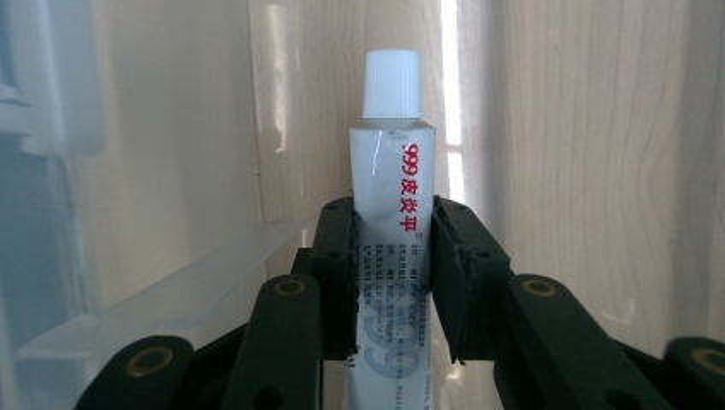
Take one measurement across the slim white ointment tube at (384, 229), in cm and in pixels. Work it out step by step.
Real size ≈ 1.7 cm
Opposite edges: (359, 229), (429, 230)
Apparent size = √((429 - 359)² + (230 - 229)²) = 70 px
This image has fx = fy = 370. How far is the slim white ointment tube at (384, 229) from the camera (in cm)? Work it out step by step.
Depth = focal length × real size / apparent size = 370 × 1.7 / 70 = 9.0 cm
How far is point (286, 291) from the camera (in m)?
0.071
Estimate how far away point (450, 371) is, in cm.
15.8
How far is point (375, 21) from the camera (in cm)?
14.0
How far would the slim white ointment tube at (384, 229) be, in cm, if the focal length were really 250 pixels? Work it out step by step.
Depth = focal length × real size / apparent size = 250 × 1.7 / 70 = 6.1 cm
